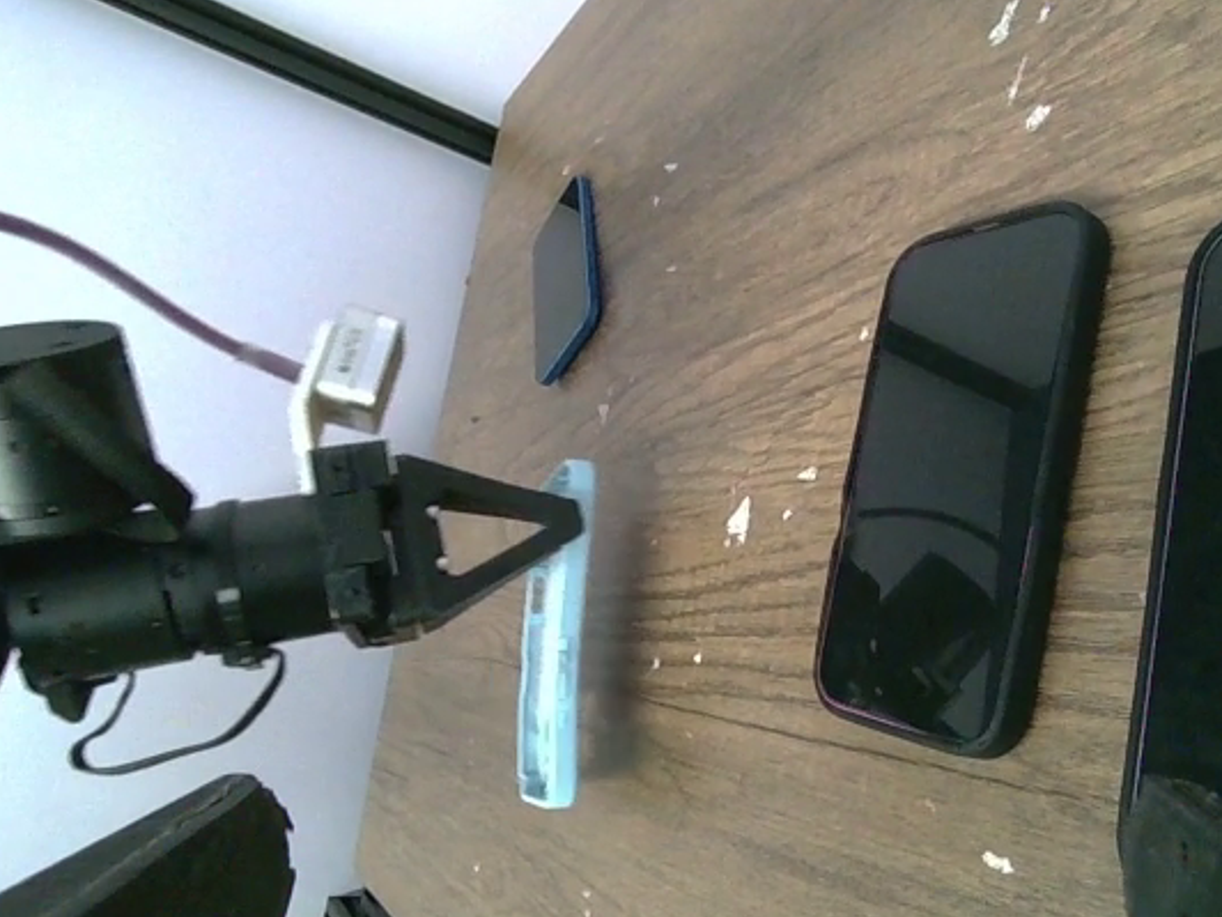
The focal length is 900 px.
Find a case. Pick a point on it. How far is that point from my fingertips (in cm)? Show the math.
Where the fingertips would meet: at (706, 831), depth ≈ 9.5 cm
Case: at (552, 649), depth ≈ 39.3 cm
Forward = object depth - fingertip depth = 39.3 - 9.5 = 29.8 cm
Right of the fingertips ≈ -6.2 cm
Down from the fingertips ≈ 2.8 cm
Total distance = √(forward² + right² + down²) = √(29.8² + (-6.2)² + 2.8²) = 30.6 cm
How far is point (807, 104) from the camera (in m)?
0.38
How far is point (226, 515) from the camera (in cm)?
33.1
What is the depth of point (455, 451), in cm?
73.5
